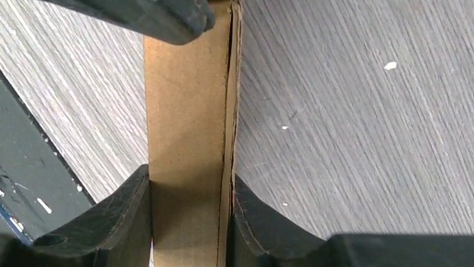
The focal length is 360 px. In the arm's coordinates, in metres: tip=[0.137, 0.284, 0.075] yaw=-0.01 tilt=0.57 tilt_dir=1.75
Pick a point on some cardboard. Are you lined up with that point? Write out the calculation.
Cardboard: at (191, 78)
Where the gripper would land: (187, 174)
Gap right in the picture ≈ 0.006 m
Gap up in the picture ≈ 0.045 m
Picture right, in the arm's axes = (cos(yaw), sin(yaw)) = (cos(-0.01), sin(-0.01)) = (1.000, -0.010)
Picture up, in the arm's axes = (-sin(yaw), cos(yaw)) = (0.010, 1.000)
Move = gap right × picture right + gap up × picture up = 0.006 × (1.000, -0.010) + 0.045 × (0.010, 1.000) = (0.006, 0.045) m
Goal = tip + move = (0.137, 0.284) + (0.006, 0.045) = (0.143, 0.329) m
Distance to move = √(0.006² + 0.045²) = 0.045 m
Lined up (within 0.02 m)? 0.045 ≥ 0.02, so no
